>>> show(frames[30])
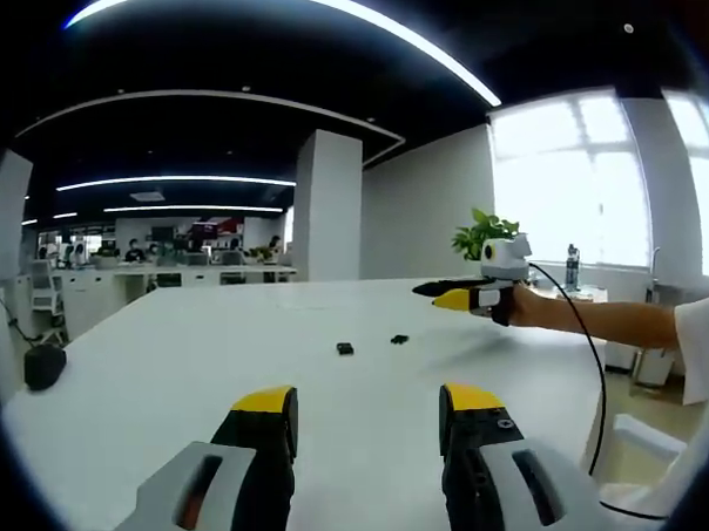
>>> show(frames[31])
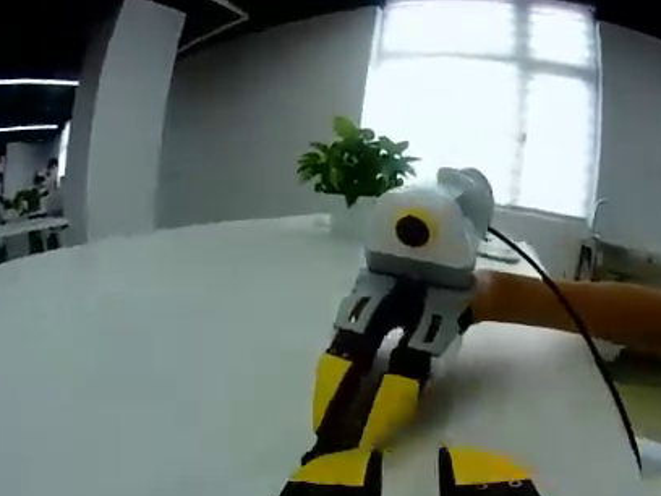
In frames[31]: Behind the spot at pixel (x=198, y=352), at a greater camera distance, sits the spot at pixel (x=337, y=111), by 224 cm.
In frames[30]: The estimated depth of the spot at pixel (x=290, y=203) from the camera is 536 cm.
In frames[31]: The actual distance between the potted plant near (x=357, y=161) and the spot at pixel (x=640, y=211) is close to 205 cm.
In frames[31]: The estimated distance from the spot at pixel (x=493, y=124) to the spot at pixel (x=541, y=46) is 77 cm.
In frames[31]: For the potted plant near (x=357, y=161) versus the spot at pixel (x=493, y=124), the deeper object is the spot at pixel (x=493, y=124).
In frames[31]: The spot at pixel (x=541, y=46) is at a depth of 183 cm.
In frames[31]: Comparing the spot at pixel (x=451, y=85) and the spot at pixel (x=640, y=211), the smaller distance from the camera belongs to the spot at pixel (x=640, y=211).
